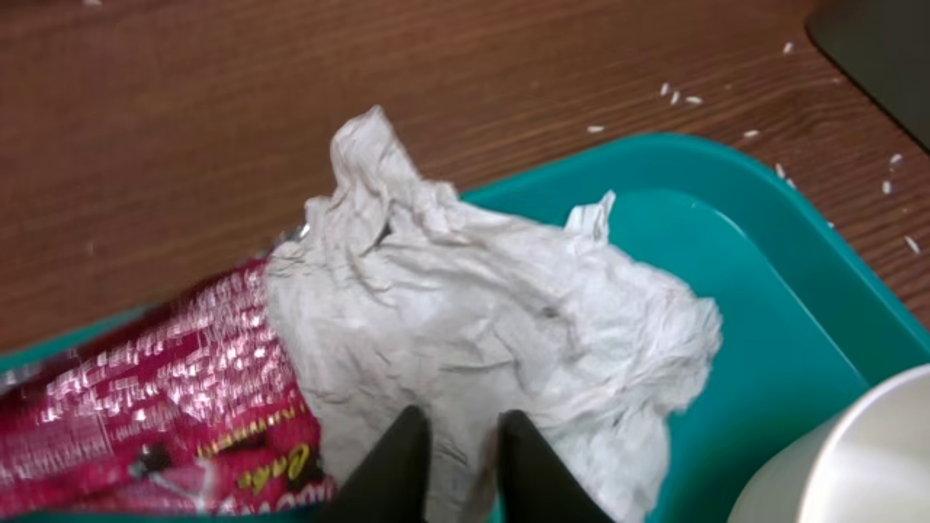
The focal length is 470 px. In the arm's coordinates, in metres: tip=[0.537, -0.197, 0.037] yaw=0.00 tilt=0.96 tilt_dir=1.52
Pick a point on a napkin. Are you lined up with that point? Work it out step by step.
Napkin: pixel (481, 304)
Going straight down, the gripper lands at: (460, 433)
Error right in the image ≈ 0.004 m
Error up in the image ≈ 0.029 m
Image right, in the arm's axes = (cos(yaw), sin(yaw)) = (cos(0.00), sin(0.00)) = (1.000, 0.000)
Image up, in the arm's axes = (-sin(yaw), cos(yaw)) = (0.000, 1.000)
Move = error right · image right + error up · image up = 0.004 · (1.000, 0.000) + 0.029 · (0.000, 1.000) = (0.004, 0.029) m
Goal = tip + move = (0.537, -0.197) + (0.004, 0.029) = (0.541, -0.168) m
Length of the move = √(0.004² + 0.029²) = 0.029 m
Lined up (within 0.02 m)? 0.029 ≥ 0.02, so no
